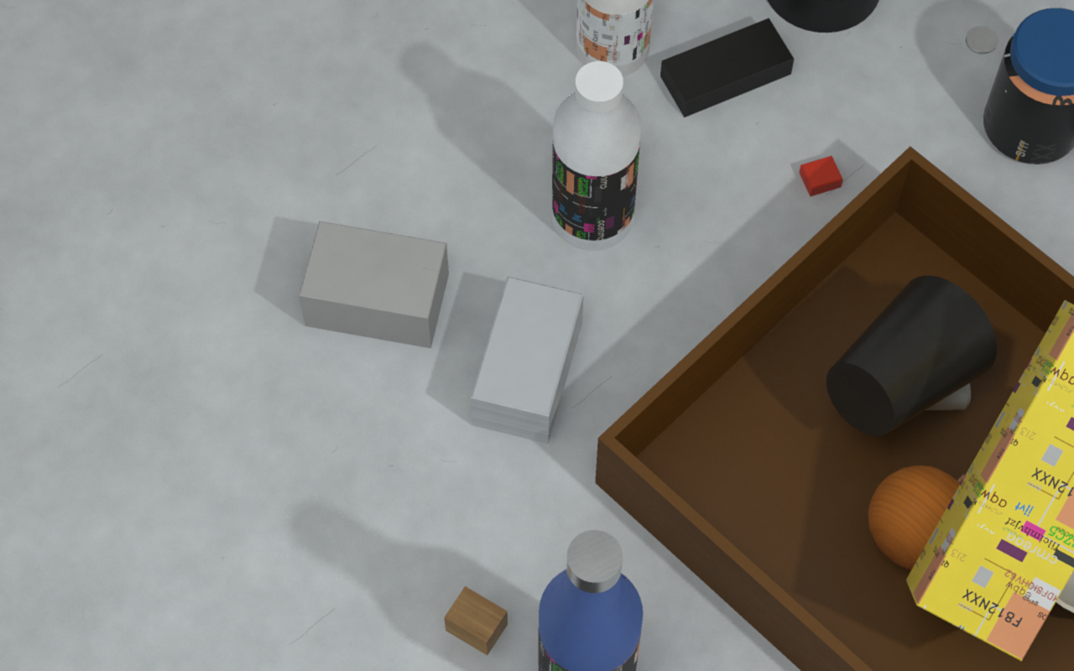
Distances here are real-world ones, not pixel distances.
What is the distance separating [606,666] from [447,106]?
485 millimetres

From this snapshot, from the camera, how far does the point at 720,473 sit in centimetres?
145.0

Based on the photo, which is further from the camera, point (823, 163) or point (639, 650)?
point (823, 163)

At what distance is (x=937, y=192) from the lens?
147.6 centimetres

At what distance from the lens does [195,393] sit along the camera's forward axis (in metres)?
1.478

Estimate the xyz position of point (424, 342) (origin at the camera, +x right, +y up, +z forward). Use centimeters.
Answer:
(-7.5, -0.5, 148.6)

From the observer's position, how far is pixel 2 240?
1530mm

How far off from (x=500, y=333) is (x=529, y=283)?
0.137ft

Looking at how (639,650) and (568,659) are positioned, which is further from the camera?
(639,650)

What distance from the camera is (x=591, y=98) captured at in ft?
4.525

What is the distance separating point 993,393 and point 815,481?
13.8cm

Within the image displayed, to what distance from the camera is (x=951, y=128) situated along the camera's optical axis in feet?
5.151

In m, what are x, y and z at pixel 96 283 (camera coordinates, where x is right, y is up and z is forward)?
(-0.303, 0.035, 1.515)

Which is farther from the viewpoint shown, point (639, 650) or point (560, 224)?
point (560, 224)

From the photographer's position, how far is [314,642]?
4.601 feet

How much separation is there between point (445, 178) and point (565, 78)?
0.119 metres

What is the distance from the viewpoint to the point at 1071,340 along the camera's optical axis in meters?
1.268

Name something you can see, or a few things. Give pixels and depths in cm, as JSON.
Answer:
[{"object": "bottle", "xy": [595, 160], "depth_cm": 141.8}]
